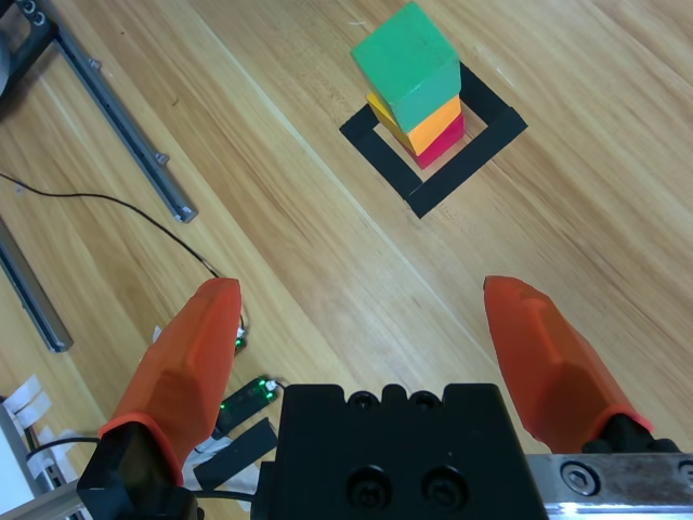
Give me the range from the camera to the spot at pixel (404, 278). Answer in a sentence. Seen from the camera, the spot at pixel (404, 278) lies at a depth of 0.327 m.
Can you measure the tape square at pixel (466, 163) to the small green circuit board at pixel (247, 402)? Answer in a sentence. The direct distance between the tape square at pixel (466, 163) and the small green circuit board at pixel (247, 402) works out to 0.257 m.
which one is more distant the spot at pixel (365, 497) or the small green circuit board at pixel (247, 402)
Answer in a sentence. Comparing the spot at pixel (365, 497) with the small green circuit board at pixel (247, 402), the object at greater depth is the small green circuit board at pixel (247, 402).
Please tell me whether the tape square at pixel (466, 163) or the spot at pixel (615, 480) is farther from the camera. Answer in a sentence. Of the tape square at pixel (466, 163) and the spot at pixel (615, 480), the more remote from the camera is the tape square at pixel (466, 163).
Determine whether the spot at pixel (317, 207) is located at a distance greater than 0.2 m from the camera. Yes.
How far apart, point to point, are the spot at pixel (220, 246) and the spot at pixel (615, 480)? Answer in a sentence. The Euclidean distance from the spot at pixel (220, 246) to the spot at pixel (615, 480) measures 0.347 m.
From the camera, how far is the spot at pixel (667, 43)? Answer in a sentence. The spot at pixel (667, 43) sits 0.284 m from the camera.
